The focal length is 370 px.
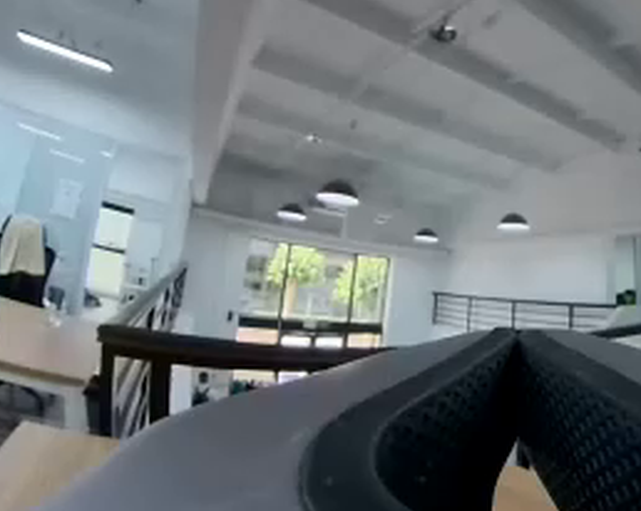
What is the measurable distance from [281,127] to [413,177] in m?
2.600

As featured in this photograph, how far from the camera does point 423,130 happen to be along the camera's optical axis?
17.861 ft

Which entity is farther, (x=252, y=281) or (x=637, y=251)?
(x=252, y=281)

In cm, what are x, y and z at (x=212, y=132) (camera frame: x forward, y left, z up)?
(323.5, 93.2, 95.5)

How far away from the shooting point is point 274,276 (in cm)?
724.4

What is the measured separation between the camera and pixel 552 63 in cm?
318.9

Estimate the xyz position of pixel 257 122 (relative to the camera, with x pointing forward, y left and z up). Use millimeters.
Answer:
(6224, 1108, 2054)

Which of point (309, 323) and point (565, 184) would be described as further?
point (309, 323)

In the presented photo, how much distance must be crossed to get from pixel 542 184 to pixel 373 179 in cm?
320.6

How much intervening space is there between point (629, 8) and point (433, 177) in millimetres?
5011

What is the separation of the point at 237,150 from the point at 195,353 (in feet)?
21.169

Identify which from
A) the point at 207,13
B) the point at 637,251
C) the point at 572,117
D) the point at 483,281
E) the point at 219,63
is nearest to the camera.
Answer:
the point at 207,13

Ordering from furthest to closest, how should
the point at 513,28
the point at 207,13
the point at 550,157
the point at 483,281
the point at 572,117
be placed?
the point at 483,281 > the point at 550,157 > the point at 572,117 > the point at 513,28 > the point at 207,13

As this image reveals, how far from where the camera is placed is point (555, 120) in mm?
4114

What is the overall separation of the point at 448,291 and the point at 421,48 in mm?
5187

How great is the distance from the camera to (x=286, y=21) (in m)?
3.815

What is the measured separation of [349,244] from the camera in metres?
7.270

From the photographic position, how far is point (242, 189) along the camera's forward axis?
24.082 ft

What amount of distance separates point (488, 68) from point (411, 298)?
4.643 metres

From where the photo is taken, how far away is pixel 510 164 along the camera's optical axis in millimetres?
6188

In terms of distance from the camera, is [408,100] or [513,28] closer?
[513,28]

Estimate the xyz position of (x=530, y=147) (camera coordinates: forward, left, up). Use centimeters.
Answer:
(548.1, -342.1, 174.4)

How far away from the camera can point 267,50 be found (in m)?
4.584
